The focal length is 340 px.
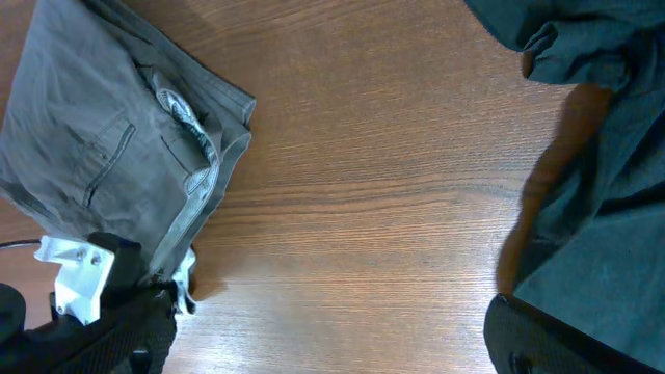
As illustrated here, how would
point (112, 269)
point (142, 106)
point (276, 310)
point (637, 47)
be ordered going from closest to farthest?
1. point (637, 47)
2. point (112, 269)
3. point (142, 106)
4. point (276, 310)

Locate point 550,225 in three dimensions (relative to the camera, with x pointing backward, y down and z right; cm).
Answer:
(-25.7, 3.1, 16.9)

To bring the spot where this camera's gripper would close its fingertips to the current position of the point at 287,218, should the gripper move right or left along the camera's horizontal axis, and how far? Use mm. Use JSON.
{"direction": "left", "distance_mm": 42}

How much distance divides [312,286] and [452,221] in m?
0.154

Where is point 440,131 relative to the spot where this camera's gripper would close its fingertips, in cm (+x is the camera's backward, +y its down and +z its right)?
(-18.8, -8.1, 9.3)

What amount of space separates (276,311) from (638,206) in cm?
33.5

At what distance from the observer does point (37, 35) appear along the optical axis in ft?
1.179

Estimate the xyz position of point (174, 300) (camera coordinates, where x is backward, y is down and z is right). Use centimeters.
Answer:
(-38.5, 13.2, -17.9)

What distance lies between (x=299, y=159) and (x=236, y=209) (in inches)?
3.55

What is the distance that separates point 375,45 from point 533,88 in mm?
129

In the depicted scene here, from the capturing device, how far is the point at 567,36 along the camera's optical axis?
22.5 cm

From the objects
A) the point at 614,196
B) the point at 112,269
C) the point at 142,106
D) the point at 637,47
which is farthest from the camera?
the point at 142,106

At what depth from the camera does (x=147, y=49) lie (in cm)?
33.1

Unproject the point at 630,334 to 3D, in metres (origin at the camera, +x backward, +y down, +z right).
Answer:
(-0.281, 0.125, 0.253)

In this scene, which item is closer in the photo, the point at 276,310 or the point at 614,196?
the point at 614,196

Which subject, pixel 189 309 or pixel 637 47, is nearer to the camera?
pixel 637 47

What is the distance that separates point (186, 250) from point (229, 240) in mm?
48

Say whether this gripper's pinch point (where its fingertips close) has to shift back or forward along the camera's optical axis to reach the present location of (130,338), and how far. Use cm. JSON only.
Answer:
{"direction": "back", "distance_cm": 2.0}

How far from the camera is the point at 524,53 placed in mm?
255

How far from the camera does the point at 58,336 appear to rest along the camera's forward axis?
0.884 ft

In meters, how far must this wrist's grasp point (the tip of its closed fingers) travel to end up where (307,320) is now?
0.287

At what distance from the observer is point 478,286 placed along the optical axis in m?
0.303

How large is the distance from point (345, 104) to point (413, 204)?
107 millimetres

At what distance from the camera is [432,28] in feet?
0.879

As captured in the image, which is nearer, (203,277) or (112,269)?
(112,269)

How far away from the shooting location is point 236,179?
0.345 meters

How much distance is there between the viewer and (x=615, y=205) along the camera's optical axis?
0.256 m
